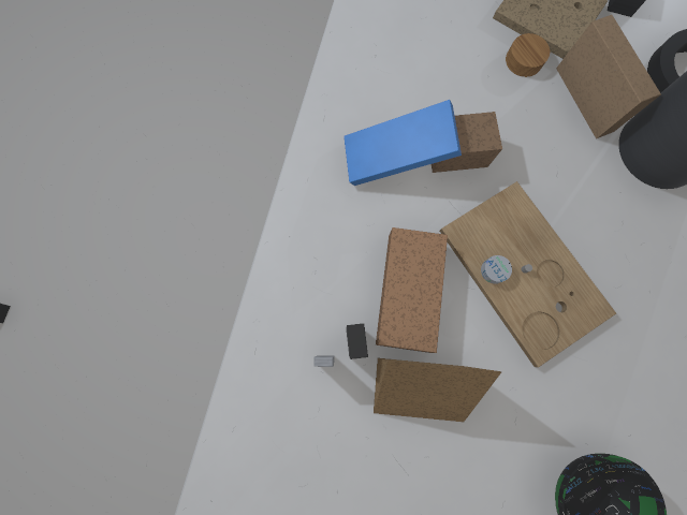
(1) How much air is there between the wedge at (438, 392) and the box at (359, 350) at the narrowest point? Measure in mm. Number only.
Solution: 16
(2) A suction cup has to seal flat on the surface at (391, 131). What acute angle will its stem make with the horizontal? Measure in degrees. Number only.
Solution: 63
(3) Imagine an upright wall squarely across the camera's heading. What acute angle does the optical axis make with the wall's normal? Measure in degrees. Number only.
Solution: 78
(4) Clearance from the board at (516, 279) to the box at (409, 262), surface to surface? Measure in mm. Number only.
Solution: 8
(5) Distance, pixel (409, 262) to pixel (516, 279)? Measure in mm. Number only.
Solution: 135
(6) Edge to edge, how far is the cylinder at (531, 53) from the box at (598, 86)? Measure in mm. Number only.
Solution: 18
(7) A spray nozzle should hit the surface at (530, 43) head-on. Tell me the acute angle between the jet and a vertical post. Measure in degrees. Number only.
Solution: 0
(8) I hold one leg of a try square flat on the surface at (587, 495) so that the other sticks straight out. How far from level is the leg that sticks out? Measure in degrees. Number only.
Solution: 90
